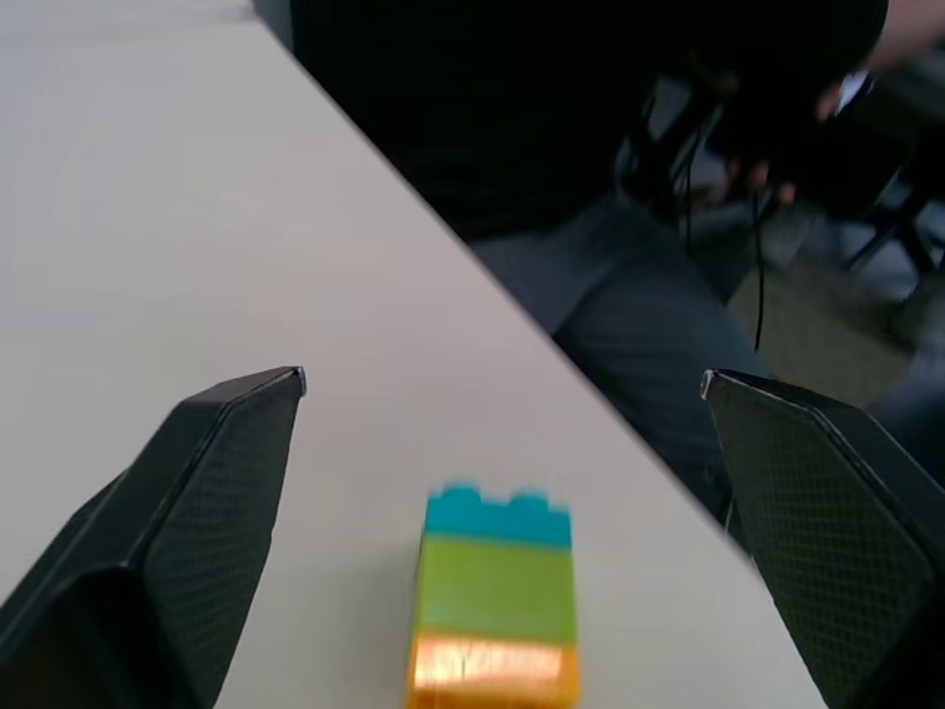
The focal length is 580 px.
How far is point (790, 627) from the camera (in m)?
0.075
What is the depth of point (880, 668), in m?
0.061
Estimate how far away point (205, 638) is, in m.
0.065
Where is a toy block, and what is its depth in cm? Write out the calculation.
Position in the image: (493, 613)
Edge pixels: (494, 636), (502, 543)
Size in pixels = √((502 − 494)² + (636 − 543)²) = 93 px
Actual size ≈ 1.7 cm
Depth = focal length × actual size ÷ size in pixels = 580 × 1.7 ÷ 93 = 10.6 cm
